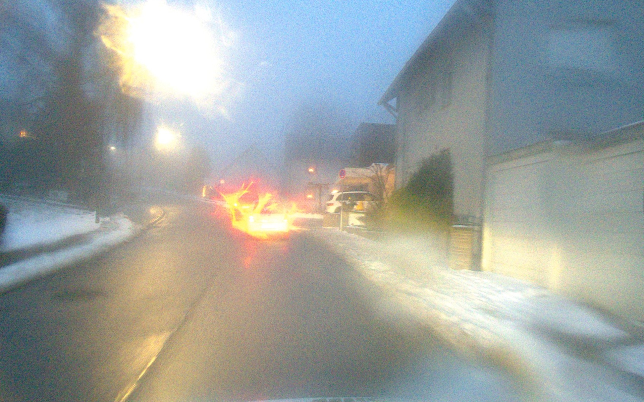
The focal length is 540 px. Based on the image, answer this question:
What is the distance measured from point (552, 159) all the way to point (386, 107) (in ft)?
59.3

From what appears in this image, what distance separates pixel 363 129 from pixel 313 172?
2657 cm

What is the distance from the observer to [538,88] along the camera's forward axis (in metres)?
13.8

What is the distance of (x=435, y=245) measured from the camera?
48.8 ft

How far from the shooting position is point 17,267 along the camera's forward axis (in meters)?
9.69

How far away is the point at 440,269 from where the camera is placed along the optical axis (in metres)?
11.6

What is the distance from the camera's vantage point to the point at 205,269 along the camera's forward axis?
37.2ft

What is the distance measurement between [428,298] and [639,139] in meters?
3.50

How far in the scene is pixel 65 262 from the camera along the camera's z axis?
11.3 meters

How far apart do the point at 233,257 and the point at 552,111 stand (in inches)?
359

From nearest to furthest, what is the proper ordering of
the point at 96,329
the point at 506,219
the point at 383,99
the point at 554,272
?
the point at 96,329 → the point at 554,272 → the point at 506,219 → the point at 383,99

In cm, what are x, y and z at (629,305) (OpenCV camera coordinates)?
(391, 133, 701)

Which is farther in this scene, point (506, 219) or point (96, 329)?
point (506, 219)

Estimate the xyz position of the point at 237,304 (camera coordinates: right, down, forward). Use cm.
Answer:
(-131, 148, 791)

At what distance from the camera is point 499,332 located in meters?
6.24

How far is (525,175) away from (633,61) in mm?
7074

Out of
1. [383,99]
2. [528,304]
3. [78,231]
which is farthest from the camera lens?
[383,99]

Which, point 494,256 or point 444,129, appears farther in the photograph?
point 444,129

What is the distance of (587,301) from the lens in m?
7.95

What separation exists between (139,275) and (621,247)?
8170mm

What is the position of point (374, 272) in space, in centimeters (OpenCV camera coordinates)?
(97, 147, 1111)

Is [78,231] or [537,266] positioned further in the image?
[78,231]

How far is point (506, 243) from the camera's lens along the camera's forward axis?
423 inches
